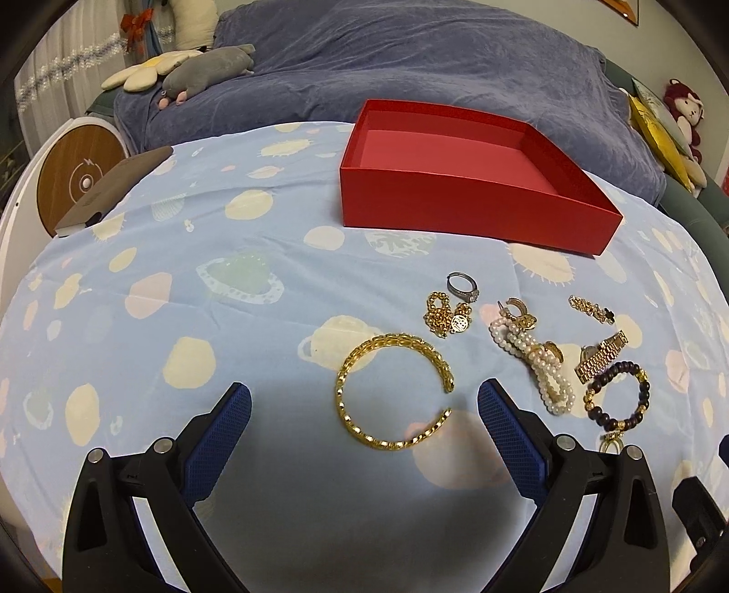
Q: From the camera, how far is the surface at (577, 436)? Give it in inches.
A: Maybe 4.4 inches.
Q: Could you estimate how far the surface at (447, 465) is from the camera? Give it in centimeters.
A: I'd say 10.9 centimeters.
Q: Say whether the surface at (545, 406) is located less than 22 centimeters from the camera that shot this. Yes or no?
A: yes
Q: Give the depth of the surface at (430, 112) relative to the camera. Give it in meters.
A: It's 0.311 meters away.
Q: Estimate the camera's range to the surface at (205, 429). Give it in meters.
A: Maybe 0.075 meters.
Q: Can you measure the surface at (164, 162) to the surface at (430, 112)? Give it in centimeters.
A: Roughly 40.4 centimeters in a straight line.
